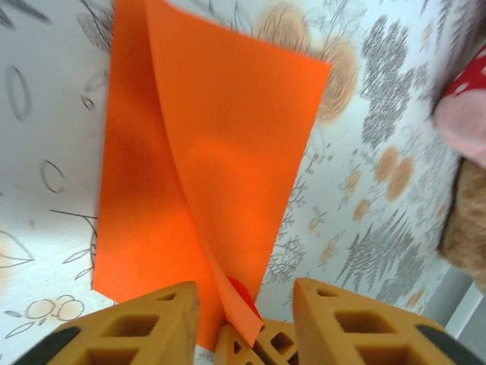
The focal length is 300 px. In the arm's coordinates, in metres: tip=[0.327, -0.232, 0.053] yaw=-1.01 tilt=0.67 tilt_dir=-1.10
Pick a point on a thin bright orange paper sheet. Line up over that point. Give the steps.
Thin bright orange paper sheet: pixel (198, 178)
Where the gripper would land: (178, 227)
Gap right in the image ≈ 0.011 m
Gap up in the image ≈ 0.020 m
Image right, in the arm's axes = (cos(yaw), sin(yaw)) = (cos(-1.01), sin(-1.01)) = (0.532, -0.847)
Image up, in the arm's axes = (-sin(yaw), cos(yaw)) = (0.847, 0.532)
Move = gap right * image right + gap up * image up = 0.011 * (0.532, -0.847) + 0.020 * (0.847, 0.532) = (0.023, 0.001) m
New position = tip + move = (0.327, -0.232) + (0.023, 0.001) = (0.350, -0.231) m
Length of the move = sqrt(0.023^2 + 0.001^2) = 0.023 m
Lined up to begin with (within 0.02 m)? 0.023 >= 0.02, so no
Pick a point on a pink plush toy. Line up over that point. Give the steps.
Pink plush toy: pixel (461, 109)
Where the gripper would land: (178, 227)
Gap right in the image ≈ 0.205 m
Gap up in the image ≈ 0.018 m
Image right, in the arm's axes = (cos(yaw), sin(yaw)) = (cos(-1.01), sin(-1.01)) = (0.532, -0.847)
Image up, in the arm's axes = (-sin(yaw), cos(yaw)) = (0.847, 0.532)
Move = gap right * image right + gap up * image up = 0.205 * (0.532, -0.847) + 0.018 * (0.847, 0.532) = (0.124, -0.164) m
New position = tip + move = (0.327, -0.232) + (0.124, -0.164) = (0.451, -0.396) m
Length of the move = sqrt(0.124^2 + (-0.164)^2) = 0.206 m
Lined up to begin with (within 0.02 m)? 0.206 >= 0.02, so no
